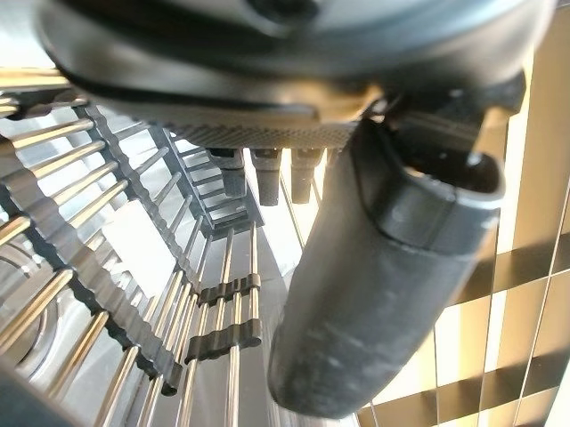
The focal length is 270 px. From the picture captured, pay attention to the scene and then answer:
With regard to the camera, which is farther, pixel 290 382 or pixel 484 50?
pixel 290 382

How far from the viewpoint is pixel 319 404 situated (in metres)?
0.08

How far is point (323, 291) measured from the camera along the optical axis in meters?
0.06

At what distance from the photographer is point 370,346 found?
0.210 feet

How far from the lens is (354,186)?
0.173 ft

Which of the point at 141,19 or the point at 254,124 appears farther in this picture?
the point at 254,124

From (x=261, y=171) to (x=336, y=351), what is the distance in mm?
105

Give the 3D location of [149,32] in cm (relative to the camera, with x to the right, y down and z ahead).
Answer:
(-2.3, -3.0, 4.2)

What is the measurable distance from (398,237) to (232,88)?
4.0 centimetres

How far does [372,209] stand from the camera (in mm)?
50

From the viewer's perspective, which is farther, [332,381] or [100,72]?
[332,381]

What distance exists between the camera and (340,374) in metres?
0.07

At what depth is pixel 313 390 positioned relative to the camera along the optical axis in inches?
3.07

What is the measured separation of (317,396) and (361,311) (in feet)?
0.12

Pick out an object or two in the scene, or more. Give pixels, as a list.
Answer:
- rack bars (116,266)

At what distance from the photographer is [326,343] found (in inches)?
2.65

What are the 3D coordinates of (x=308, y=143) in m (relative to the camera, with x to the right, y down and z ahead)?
(0.003, -0.024, 0.081)

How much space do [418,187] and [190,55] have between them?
0.142 feet
